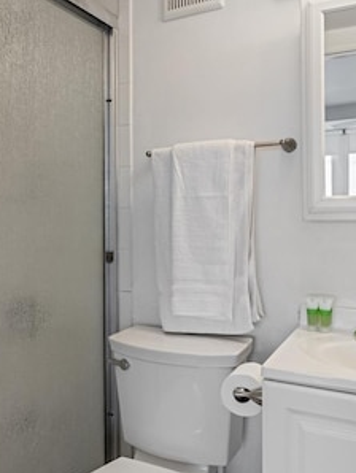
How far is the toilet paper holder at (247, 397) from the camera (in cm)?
125.8
